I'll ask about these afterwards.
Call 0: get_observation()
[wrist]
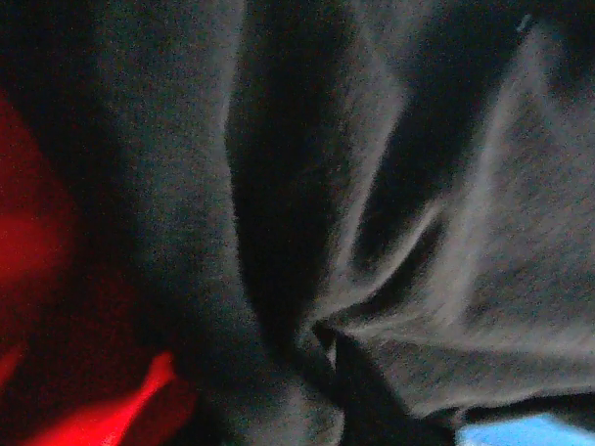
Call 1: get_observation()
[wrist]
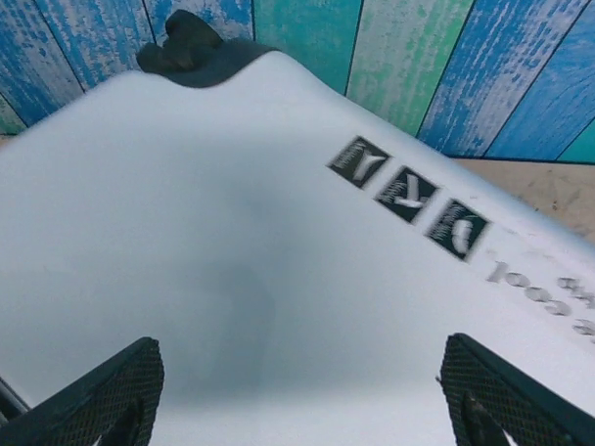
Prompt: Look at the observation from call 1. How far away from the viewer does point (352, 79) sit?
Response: Point (352, 79) sits about 39.4 cm away.

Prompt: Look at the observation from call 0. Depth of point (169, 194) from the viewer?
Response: It's roughly 7.9 cm from the lens.

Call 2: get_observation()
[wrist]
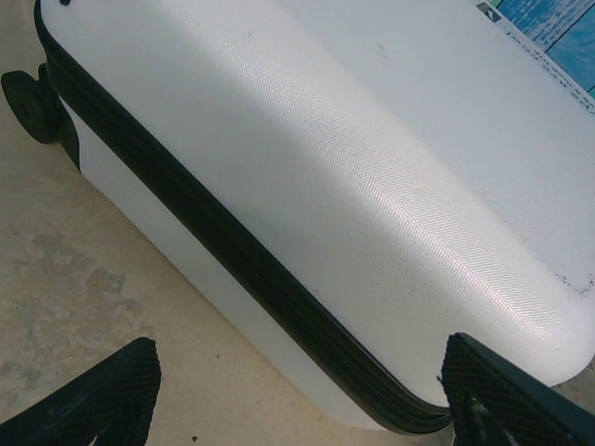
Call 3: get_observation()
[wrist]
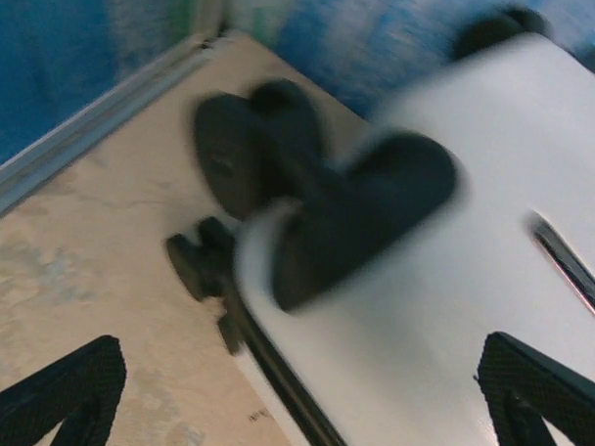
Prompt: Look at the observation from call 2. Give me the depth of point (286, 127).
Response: It's roughly 17.0 cm from the lens.

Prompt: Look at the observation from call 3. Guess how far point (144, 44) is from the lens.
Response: Somewhere near 42.3 cm.

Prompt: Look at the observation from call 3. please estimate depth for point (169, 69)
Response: Roughly 44.4 cm.

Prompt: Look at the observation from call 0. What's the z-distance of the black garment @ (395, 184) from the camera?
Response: Roughly 11.3 cm from the viewpoint.

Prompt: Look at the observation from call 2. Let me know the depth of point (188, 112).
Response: Approximately 19.7 cm.

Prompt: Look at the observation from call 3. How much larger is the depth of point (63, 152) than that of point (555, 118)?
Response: Depth difference is 16.1 cm.

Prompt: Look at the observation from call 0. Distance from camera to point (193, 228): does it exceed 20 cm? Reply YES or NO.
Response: NO.

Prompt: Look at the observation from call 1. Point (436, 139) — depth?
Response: Looks like 46.3 cm.

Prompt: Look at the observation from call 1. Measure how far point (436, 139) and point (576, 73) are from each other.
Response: They're about 14.7 cm apart.

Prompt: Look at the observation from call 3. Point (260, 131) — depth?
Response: Maybe 14.6 cm.

